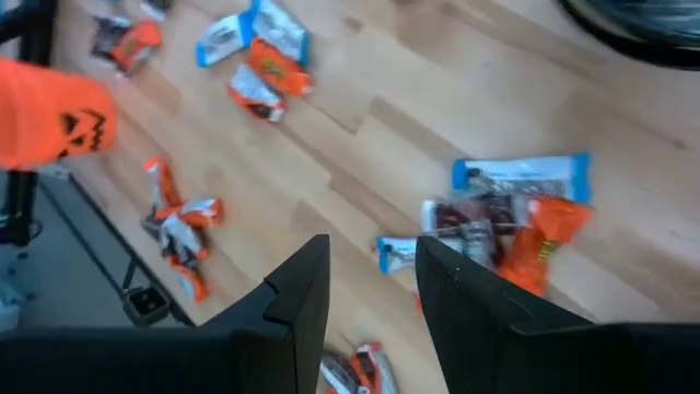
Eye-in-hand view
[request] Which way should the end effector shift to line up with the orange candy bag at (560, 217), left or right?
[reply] Right
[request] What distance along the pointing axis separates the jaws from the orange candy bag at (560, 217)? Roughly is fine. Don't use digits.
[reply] Five inches
